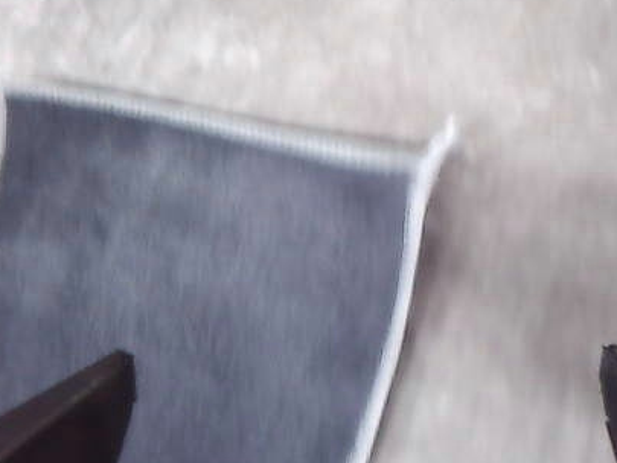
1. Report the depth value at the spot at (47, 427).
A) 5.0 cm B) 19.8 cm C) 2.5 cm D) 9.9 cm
D
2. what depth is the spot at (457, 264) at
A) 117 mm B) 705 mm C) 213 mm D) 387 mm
C
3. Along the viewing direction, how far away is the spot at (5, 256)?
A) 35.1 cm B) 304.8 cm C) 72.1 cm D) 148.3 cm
A
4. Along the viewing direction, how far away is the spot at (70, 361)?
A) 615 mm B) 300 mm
B
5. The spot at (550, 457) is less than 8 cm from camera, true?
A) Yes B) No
B
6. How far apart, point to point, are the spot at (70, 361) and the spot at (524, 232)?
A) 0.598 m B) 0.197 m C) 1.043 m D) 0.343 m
B
